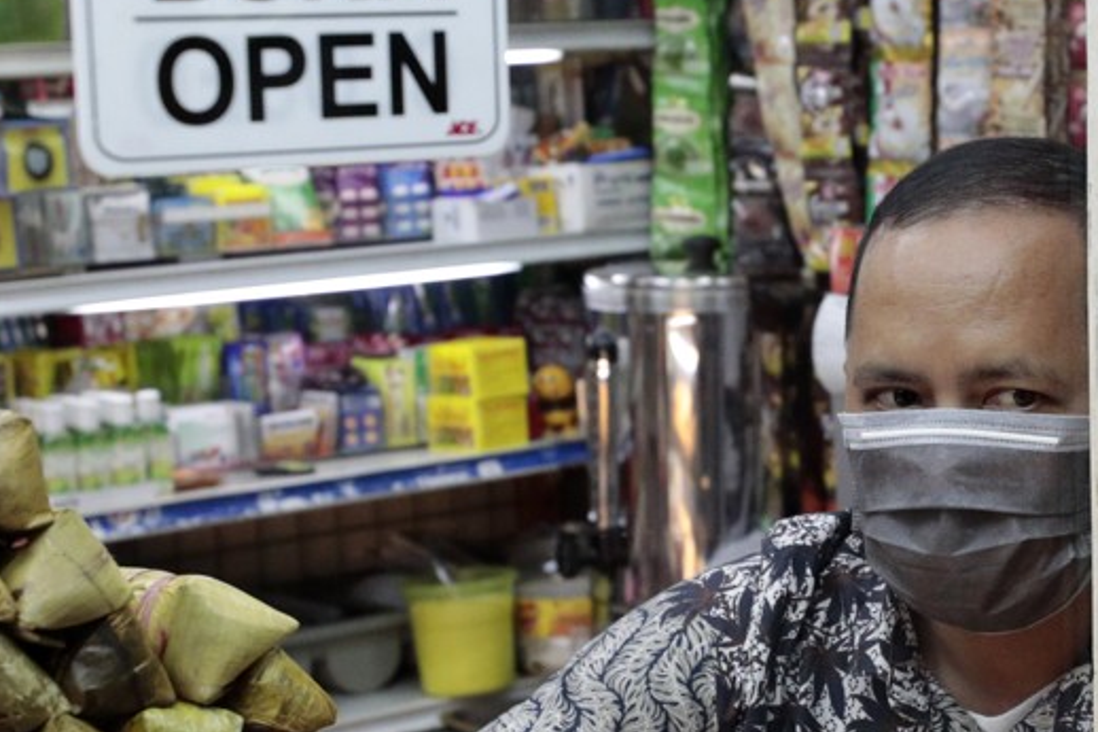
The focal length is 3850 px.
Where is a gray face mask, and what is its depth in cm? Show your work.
Position in the image: (969, 512)
Endpoints: (838, 444), (1088, 567)
Size in the image = sqrt((1088 - 838)^2 + (567 - 444)^2) = 279 px
True size ≈ 13.9 cm
Distance from the camera = focal length * true size / size in the image = 3850 * 13.9 / 279 = 191.8 cm
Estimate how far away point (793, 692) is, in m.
2.089
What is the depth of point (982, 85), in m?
3.829
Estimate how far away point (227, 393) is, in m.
4.185
